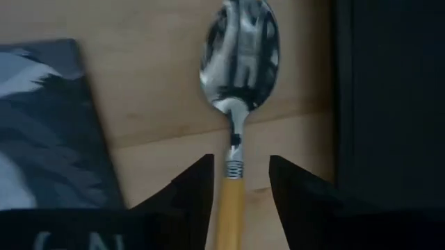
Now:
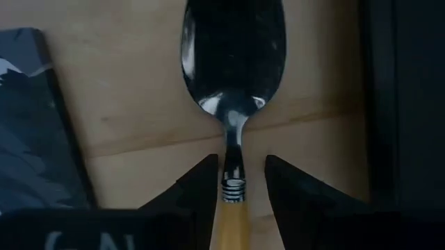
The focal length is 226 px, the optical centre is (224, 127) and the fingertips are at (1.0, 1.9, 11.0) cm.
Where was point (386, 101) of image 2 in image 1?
[346, 102]
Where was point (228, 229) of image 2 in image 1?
[227, 204]
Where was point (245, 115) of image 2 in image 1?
[247, 111]
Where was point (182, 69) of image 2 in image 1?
[198, 76]
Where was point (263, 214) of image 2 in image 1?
[256, 188]
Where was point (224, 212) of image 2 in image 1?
[225, 187]
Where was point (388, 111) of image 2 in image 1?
[347, 109]
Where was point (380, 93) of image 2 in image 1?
[342, 96]
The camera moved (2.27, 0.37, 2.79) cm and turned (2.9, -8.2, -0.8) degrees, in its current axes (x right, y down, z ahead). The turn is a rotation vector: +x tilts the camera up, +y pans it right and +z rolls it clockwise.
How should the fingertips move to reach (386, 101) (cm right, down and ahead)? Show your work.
In image 1: (346, 102)
Lens distortion: small
Corrected for the turn = (346, 102) rotated by (-2.9, 8.2, 0.8) degrees = (391, 114)
Disparity in y = 114 - 101 = 13 px
Pixels from centre = 114 - 127 = -13 px
Depth = (focal length × move down - pixels from centre × move ahead) / disparity = (226 × 0.37 - (-13) × 2.79) / 13 = (83.62 - (-36.27)) / 13 = 119.89 / 13 = 9.2 cm
Right of the camera = (x - centre x) × depth / focal length = (386 - 224) × 9.2 / 226 = 6.6 cm
Down from the camera = (y - centre y) × depth / focal length = (101 - 127) × 9.2 / 226 = -1.1 cm
From the fingertips = (right, down, depth) - fingertips = (6.6, -1.1, 9.2) - (1.0, 1.9, 11.0) = (5.6, -3.0, -1.8) cm
Would the fingertips close on that exact spot? no
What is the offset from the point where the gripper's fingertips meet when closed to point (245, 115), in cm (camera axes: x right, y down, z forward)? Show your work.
In image 1: (247, 111)
Lens distortion: small
Corrected for the turn = (247, 111) rotated by (-2.9, 8.2, 0.8) degrees = (280, 123)
Disparity in x = 280 - 245 = 35 px
Pixels from centre = 280 - 224 = 56 px
Depth = (focal length × move right - pixels from centre × move ahead) / disparity = (226 × 2.27 - 56 × 2.79) / 35 = (513.02 - 156.24) / 35 = 356.78 / 35 = 10.2 cm
Right of the camera = (x - centre x) × depth / focal length = (245 - 224) × 10.2 / 226 = 0.9 cm
Down from the camera = (y - centre y) × depth / focal length = (115 - 127) × 10.2 / 226 = -0.5 cm
From the fingertips = (right, down, depth) - fingertips = (0.9, -0.5, 10.2) - (1.0, 1.9, 11.0) = (-0.1, -2.4, -0.8) cm
Would the fingertips close on that exact spot? no
